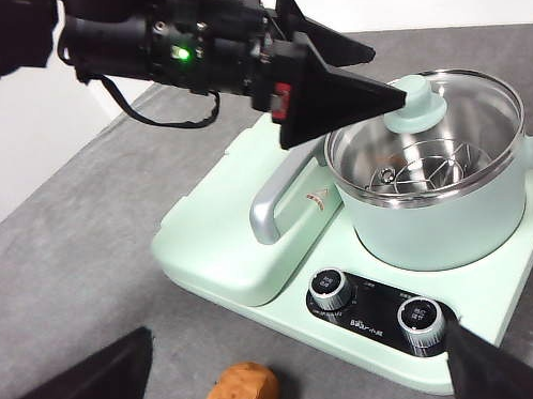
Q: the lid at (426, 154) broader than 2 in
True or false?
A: true
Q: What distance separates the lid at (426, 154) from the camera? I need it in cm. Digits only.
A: 38.8
